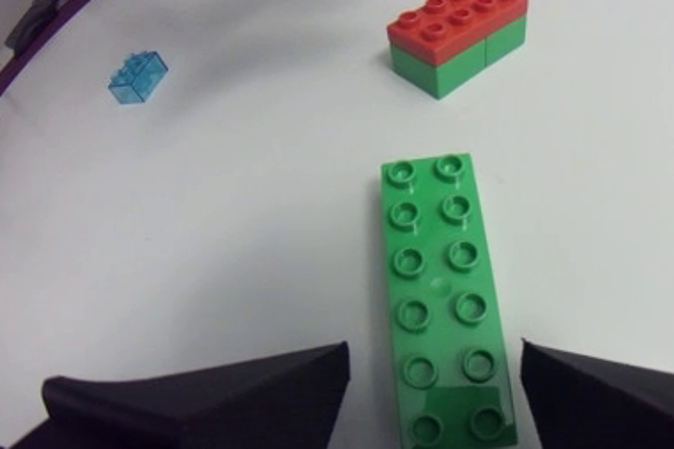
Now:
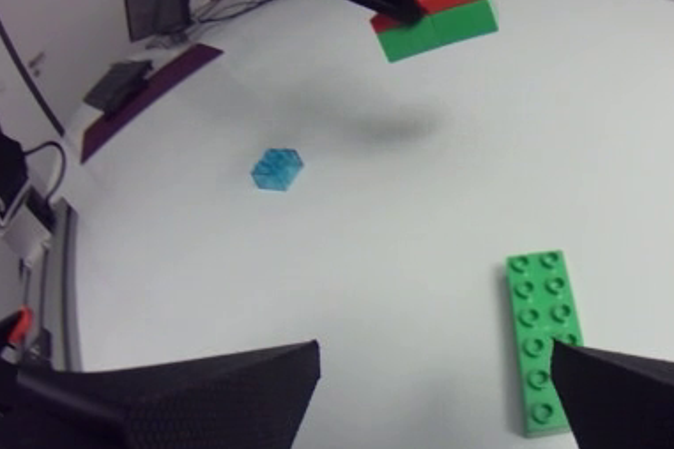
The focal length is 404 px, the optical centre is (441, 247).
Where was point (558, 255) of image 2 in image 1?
[462, 161]
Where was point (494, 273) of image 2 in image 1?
[368, 193]
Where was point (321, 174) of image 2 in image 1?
[186, 81]
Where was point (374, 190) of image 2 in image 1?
[236, 88]
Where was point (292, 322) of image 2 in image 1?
[126, 270]
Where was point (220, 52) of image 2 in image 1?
out of view
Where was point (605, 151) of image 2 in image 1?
[547, 32]
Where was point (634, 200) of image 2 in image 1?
[585, 94]
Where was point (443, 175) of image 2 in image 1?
[322, 62]
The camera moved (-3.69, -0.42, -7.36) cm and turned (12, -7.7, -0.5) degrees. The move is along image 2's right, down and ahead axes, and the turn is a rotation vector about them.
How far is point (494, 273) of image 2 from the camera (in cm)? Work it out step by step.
Match in image 1: (368, 193)
Lens distortion: small
Corrected for the turn = (368, 193) rotated by (-12, 7.7, 0.5) degrees = (424, 278)
Disparity in x = 424 - 494 = -70 px
Pixels from centre = 424 - 441 = -17 px
Depth = (focal length * move right - pixels from centre * move ahead) / disparity = (404 * (-3.69) - (-17) * (-7.36)) / (-70) = (-1490.76 - 125.12) / (-70) = -1615.88 / (-70) = 23.1 cm
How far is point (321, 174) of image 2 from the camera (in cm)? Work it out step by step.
Match in image 1: (186, 81)
Lens distortion: too large to triangulate
Estimated depth ≈ 31.9 cm
